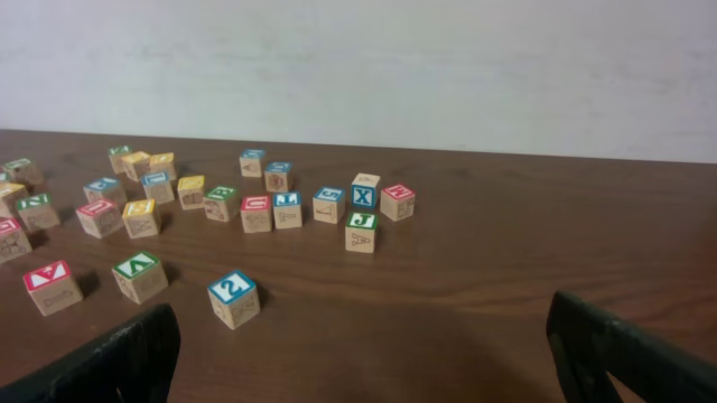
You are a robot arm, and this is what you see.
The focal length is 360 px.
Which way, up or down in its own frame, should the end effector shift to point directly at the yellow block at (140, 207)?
down
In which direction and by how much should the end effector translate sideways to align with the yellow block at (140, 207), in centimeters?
23.7 cm left
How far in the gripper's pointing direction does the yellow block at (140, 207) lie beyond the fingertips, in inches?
11.2 in
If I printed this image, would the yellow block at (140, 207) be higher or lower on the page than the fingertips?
higher
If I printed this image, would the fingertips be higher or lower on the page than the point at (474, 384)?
higher
